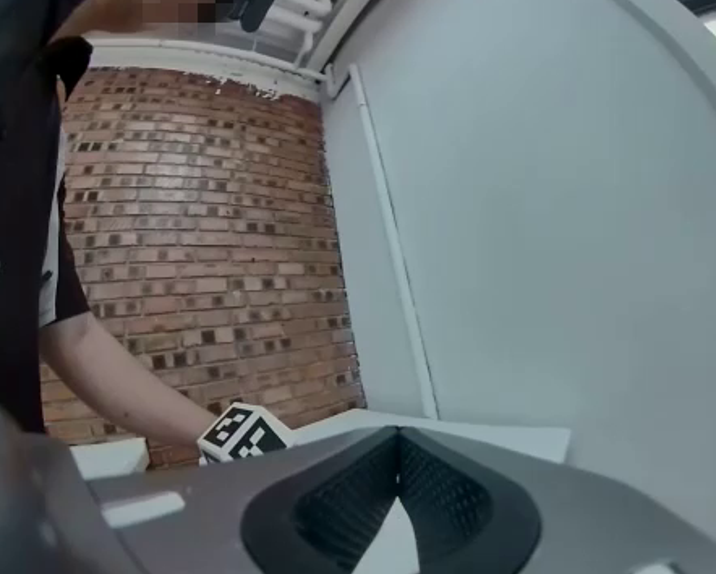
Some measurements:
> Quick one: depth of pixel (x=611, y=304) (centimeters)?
30.4 centimetres
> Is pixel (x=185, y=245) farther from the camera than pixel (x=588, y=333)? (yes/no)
yes
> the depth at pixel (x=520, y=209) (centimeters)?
46.4 centimetres
